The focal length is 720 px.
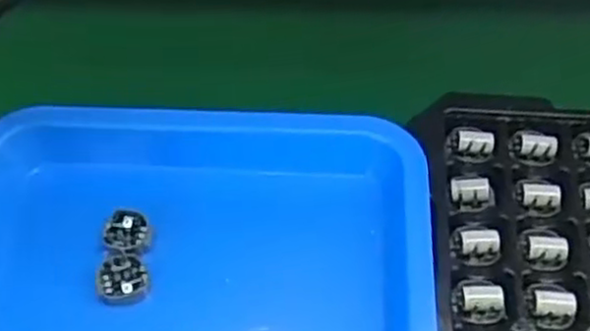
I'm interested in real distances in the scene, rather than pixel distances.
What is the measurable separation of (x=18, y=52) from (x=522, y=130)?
56.9 cm

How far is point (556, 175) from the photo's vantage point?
0.41m

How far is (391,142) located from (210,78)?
50.5cm

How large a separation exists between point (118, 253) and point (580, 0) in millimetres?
1692

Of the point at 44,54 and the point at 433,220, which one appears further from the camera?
the point at 44,54

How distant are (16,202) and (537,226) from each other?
298 mm

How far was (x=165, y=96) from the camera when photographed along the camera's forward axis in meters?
0.87

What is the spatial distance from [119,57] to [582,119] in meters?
0.57

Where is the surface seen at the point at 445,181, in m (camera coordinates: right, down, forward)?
(0.085, 0.009, 0.406)

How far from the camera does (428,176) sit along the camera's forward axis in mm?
400

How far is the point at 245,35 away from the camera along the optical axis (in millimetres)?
883

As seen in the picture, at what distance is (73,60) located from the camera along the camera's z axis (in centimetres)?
81.8

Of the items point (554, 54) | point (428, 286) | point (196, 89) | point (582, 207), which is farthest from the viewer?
point (554, 54)

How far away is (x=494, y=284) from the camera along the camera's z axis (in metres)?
0.38

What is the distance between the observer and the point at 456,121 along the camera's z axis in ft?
1.42

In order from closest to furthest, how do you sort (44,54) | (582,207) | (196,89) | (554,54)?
(582,207) → (44,54) → (196,89) → (554,54)

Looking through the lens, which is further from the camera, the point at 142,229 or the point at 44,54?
the point at 44,54

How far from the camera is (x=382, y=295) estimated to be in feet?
1.29

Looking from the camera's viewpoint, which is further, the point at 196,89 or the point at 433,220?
the point at 196,89

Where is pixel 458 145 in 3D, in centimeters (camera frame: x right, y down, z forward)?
(9.8, -1.2, 42.6)

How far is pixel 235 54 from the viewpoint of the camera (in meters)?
0.88

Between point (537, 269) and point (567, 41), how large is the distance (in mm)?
1612

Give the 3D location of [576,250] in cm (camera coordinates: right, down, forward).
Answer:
(15.3, 4.6, 38.8)
